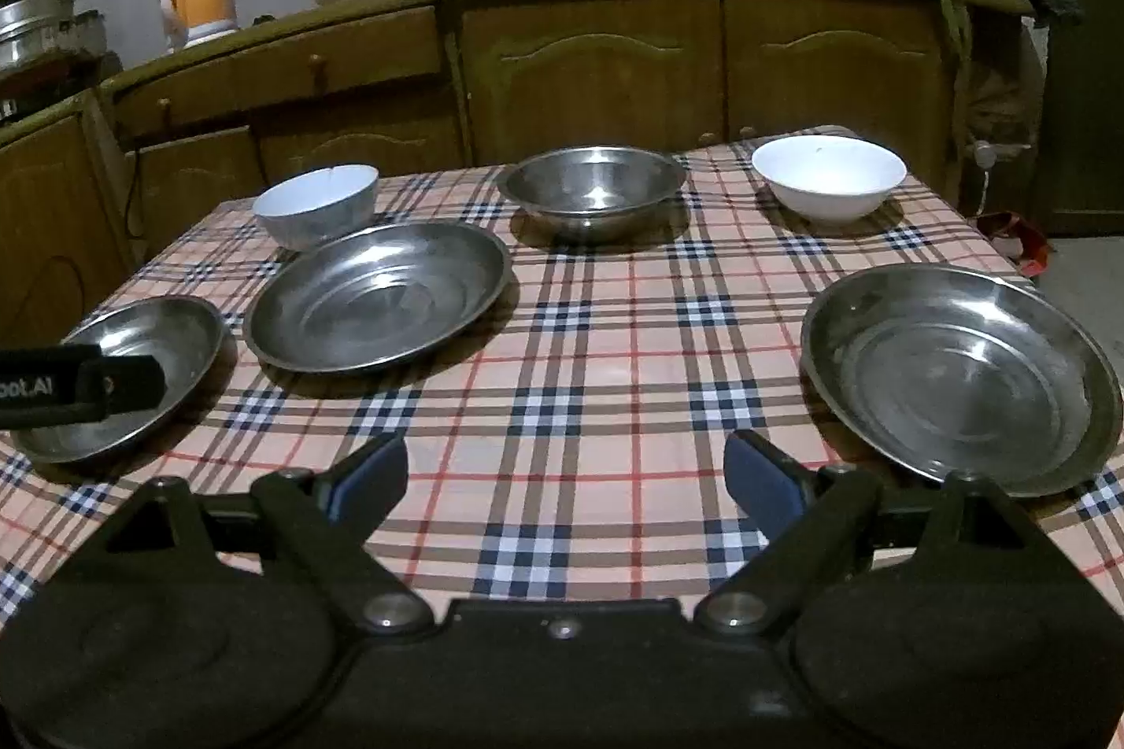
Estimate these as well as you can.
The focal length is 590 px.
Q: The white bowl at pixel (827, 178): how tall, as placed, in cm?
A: 4.4
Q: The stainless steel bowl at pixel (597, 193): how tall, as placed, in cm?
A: 4.2
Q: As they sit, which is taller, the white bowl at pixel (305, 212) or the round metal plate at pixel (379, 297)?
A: white bowl
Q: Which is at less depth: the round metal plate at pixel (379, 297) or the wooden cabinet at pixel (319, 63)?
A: round metal plate
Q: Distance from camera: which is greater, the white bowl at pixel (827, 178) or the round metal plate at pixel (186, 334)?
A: white bowl
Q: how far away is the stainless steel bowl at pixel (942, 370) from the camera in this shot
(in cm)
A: 30.5
